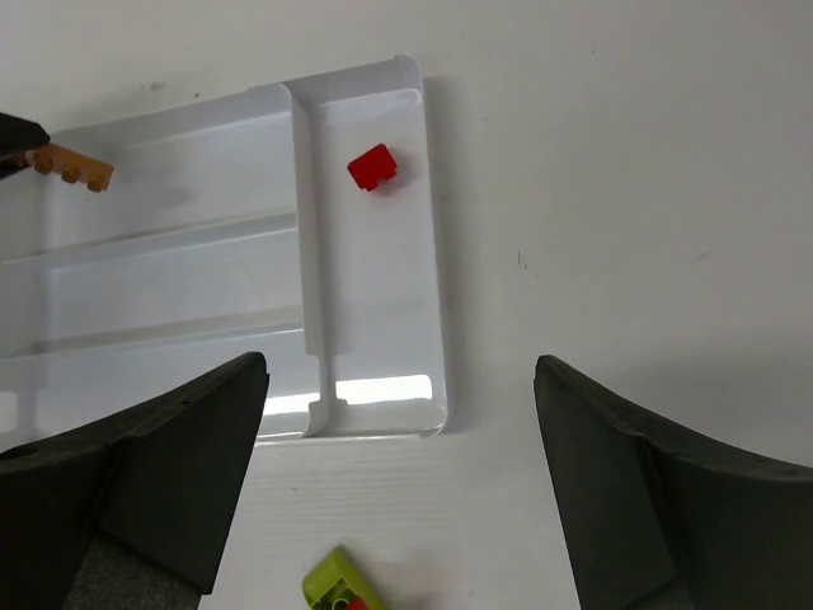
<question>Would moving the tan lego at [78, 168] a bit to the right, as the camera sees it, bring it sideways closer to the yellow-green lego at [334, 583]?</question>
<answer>yes</answer>
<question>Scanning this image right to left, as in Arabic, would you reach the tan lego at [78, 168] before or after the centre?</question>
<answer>after</answer>
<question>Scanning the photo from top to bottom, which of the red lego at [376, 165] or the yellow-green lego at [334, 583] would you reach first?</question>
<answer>the red lego</answer>
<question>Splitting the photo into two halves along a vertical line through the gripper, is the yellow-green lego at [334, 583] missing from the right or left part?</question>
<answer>right</answer>
